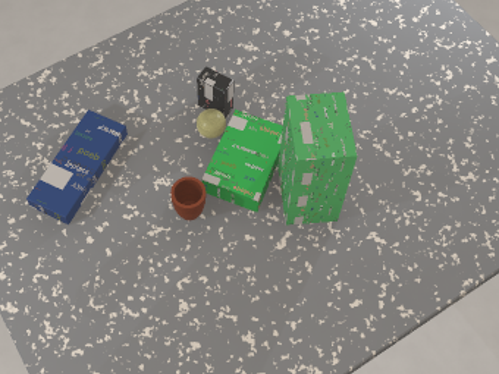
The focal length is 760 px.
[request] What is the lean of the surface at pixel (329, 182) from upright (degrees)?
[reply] 0
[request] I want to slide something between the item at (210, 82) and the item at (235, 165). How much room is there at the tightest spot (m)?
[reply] 0.015
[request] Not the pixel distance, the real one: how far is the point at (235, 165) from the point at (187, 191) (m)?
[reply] 0.075
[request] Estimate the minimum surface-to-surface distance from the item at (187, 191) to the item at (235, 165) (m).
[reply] 0.010
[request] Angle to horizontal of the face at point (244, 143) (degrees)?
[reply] 0
